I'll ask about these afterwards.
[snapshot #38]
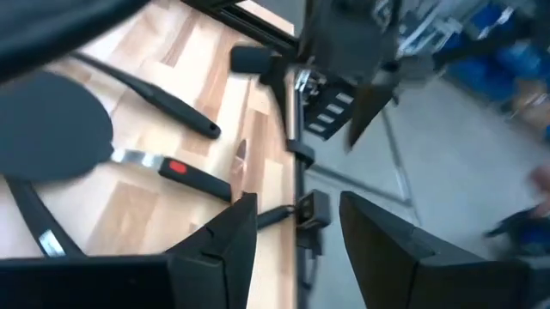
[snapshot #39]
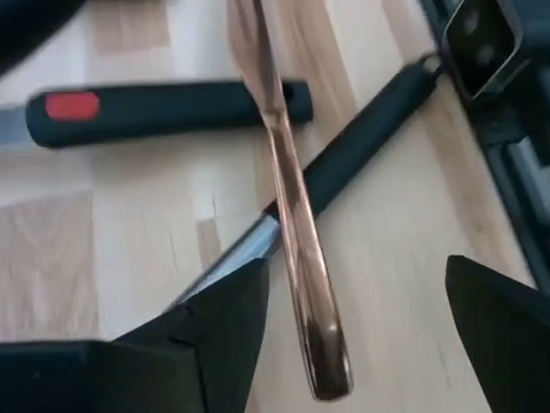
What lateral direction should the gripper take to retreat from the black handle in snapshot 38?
right
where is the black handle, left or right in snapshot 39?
right
